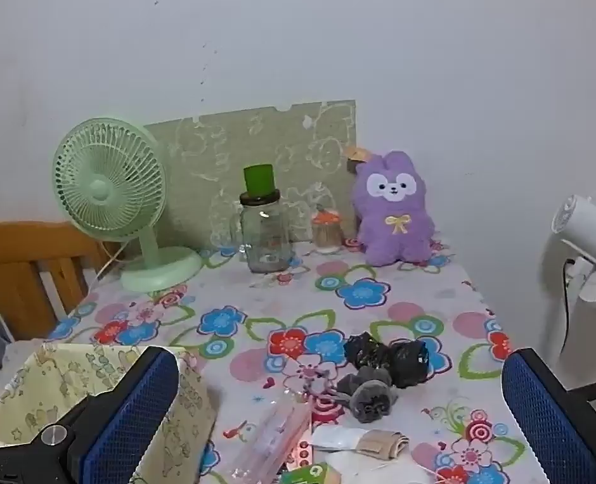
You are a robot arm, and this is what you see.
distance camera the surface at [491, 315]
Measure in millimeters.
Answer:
It's roughly 492 millimeters from the lens.
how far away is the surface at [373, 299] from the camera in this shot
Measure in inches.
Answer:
Approximately 22.8 inches.
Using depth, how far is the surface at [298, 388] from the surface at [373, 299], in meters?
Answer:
0.209 meters or so.
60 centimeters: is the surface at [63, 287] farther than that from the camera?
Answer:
yes
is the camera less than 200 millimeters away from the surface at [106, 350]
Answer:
no
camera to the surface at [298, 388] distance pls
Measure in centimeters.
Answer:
I'd say 42.3 centimeters.
